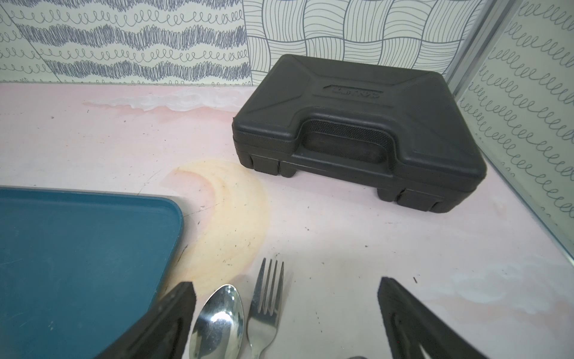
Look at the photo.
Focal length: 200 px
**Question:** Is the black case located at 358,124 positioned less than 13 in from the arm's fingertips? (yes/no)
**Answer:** Yes

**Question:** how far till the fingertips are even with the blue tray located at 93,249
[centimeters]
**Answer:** 7.1 cm

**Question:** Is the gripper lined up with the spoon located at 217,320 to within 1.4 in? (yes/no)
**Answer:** No

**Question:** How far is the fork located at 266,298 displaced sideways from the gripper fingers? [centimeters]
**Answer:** 1.4 cm to the left

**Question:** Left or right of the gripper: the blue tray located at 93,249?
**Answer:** Left

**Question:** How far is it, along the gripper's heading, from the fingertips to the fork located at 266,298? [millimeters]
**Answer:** 37 mm

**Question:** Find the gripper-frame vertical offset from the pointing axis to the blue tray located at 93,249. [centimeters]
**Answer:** 4.8 cm down

